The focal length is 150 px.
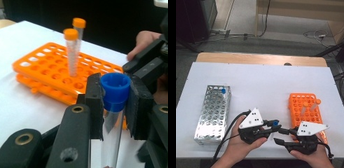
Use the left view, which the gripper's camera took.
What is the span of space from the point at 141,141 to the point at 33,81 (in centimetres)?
22.1

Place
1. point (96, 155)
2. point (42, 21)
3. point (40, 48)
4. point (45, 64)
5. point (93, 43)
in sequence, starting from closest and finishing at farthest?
point (96, 155)
point (45, 64)
point (40, 48)
point (93, 43)
point (42, 21)

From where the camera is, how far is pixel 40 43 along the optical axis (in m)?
0.458

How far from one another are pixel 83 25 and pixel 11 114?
19.5 centimetres

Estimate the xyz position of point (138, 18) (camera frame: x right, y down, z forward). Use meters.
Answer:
(0.332, -0.395, 0.889)

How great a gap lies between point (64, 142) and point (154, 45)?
14.6 centimetres

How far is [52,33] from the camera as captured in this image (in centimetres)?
51.3

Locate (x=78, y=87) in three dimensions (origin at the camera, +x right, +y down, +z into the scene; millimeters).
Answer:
(-10, 7, 267)

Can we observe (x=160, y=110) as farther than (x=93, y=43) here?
No

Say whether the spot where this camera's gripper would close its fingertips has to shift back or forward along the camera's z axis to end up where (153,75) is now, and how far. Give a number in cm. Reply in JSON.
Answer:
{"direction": "forward", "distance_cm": 3.7}

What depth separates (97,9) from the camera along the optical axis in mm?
1010

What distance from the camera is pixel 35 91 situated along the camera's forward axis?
0.939 ft

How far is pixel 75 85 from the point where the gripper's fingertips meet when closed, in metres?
0.158

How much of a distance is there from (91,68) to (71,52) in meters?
0.077

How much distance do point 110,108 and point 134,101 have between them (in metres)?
0.019

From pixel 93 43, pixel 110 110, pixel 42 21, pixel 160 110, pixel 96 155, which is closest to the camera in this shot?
pixel 160 110

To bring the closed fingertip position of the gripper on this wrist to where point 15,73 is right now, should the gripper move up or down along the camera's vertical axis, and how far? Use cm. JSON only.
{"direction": "up", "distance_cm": 2.4}

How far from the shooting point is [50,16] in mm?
1273

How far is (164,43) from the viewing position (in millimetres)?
155

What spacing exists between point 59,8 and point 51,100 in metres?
1.087

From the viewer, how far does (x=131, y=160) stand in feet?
0.725

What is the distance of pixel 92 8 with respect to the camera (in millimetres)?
1030

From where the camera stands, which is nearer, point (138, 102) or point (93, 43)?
point (138, 102)

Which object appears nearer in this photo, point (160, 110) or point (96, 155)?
point (160, 110)

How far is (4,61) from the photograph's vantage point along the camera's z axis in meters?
0.372

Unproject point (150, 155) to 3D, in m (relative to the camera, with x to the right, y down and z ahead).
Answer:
(0.034, 0.036, 0.073)

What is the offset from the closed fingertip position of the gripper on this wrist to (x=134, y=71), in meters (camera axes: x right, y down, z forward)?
(0.036, -0.015, 0.053)
